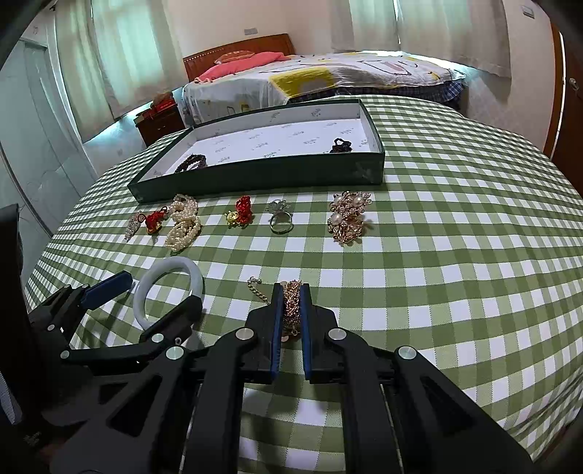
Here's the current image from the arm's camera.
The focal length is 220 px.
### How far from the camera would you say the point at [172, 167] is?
about 13.4 inches

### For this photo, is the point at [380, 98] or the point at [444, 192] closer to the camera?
the point at [444, 192]

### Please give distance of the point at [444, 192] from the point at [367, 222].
about 3.8 inches

